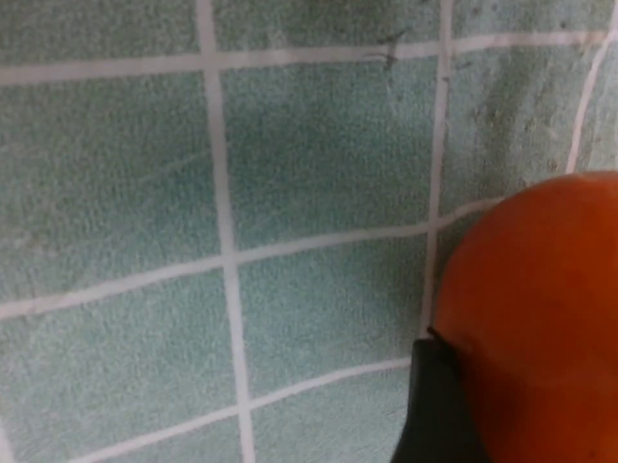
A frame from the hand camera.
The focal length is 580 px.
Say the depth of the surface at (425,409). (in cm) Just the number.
8.6
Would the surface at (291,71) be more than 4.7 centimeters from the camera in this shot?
Yes
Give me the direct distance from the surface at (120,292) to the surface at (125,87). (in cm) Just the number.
3.7
